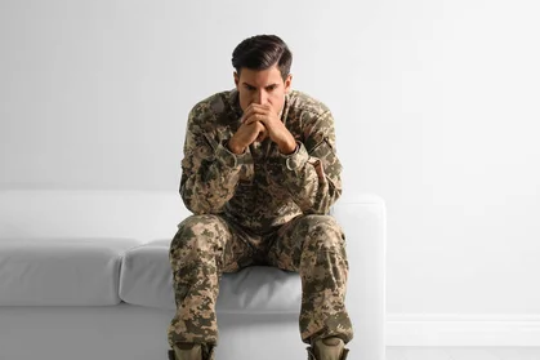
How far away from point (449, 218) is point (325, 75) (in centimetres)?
73

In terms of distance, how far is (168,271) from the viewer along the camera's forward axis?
2402 millimetres

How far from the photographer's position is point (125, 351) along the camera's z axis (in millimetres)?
2447

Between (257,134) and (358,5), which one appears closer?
(257,134)

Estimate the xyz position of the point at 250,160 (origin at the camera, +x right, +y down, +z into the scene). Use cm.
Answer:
(-5, -5, 227)

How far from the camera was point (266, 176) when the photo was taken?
94.8 inches

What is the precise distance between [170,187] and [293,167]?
4.44 ft

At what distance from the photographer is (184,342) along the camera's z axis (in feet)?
7.10

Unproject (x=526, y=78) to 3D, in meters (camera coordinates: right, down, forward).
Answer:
(0.99, -0.39, 3.39)

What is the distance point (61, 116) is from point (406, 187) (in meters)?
1.37

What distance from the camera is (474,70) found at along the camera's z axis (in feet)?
11.2

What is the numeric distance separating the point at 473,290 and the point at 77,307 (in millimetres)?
1616

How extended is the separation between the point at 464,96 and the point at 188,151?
1.44 m

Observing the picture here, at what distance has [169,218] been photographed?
3.11m

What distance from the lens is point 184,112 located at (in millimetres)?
3471

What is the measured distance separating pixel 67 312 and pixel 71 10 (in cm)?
146

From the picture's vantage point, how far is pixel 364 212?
2469mm

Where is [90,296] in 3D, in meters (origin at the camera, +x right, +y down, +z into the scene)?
(-0.48, 0.31, 2.42)

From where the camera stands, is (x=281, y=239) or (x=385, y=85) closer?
(x=281, y=239)

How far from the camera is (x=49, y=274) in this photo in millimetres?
2427
